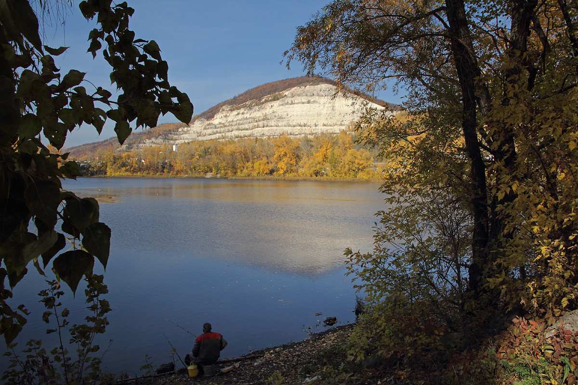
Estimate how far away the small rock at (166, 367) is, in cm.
653.9
